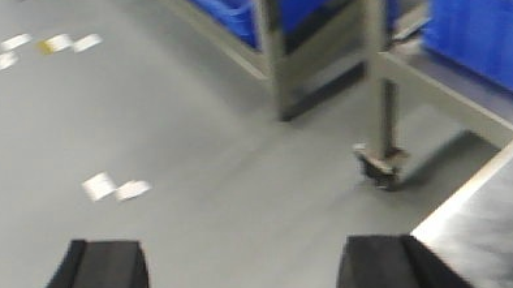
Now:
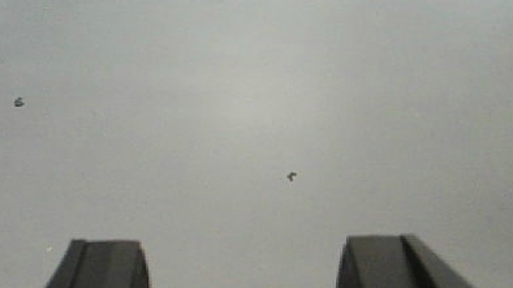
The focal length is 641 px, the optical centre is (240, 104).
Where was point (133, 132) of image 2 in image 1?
[13, 155]
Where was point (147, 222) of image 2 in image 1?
[41, 233]
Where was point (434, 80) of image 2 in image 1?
hidden
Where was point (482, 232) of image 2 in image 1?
[349, 177]
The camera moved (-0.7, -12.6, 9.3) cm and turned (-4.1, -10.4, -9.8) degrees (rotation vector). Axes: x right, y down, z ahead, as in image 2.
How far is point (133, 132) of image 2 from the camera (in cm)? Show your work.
In image 1: (13, 155)
Lens distortion: small
With the camera's turn undone = (13, 155) rotated by (4.1, 10.4, 9.8) degrees = (136, 80)
Disparity in y = 80 - 132 = -52 px
Pixels from centre = 80 - 104 = -24 px
Depth = (focal length * move down - pixels from centre * move ahead) / disparity = (641 * (-12.6) - (-24) * 9.3) / (-52) = (-8076.6 - (-223.2)) / (-52) = -7853.4 / (-52) = 151.0 cm
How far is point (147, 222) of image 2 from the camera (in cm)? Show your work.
In image 1: (41, 233)
Lens distortion: small
With the camera's turn undone = (41, 233) rotated by (4.1, 10.4, 9.8) degrees = (150, 158)
Disparity in y = 158 - 222 = -64 px
Pixels from centre = 158 - 104 = 54 px
Depth = (focal length * move down - pixels from centre * move ahead) / disparity = (641 * (-12.6) - 54 * 9.3) / (-64) = (-8076.6 - 502.2) / (-64) = -8578.8 / (-64) = 134.0 cm
